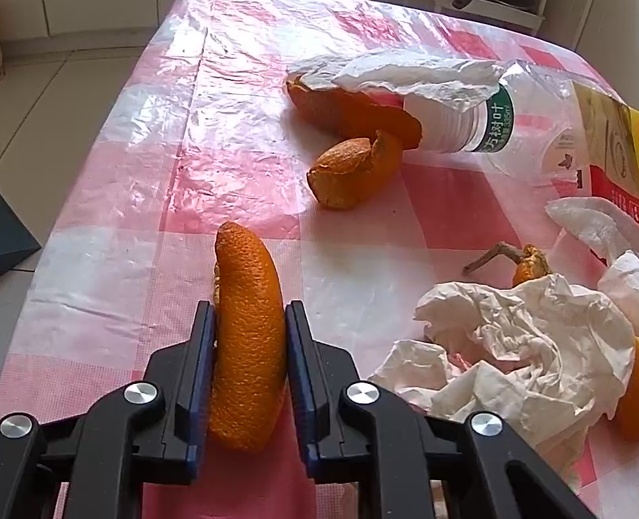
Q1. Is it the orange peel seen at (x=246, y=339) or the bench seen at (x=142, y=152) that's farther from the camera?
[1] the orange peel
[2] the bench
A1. [2] the bench

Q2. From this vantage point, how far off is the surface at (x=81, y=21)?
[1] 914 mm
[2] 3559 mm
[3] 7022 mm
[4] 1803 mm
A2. [1] 914 mm

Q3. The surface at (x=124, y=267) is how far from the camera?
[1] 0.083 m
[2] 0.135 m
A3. [2] 0.135 m

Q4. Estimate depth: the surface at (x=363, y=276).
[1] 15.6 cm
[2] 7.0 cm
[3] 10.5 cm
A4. [1] 15.6 cm

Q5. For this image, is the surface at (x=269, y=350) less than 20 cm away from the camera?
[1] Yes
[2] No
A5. [1] Yes

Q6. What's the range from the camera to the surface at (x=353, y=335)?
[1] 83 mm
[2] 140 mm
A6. [2] 140 mm

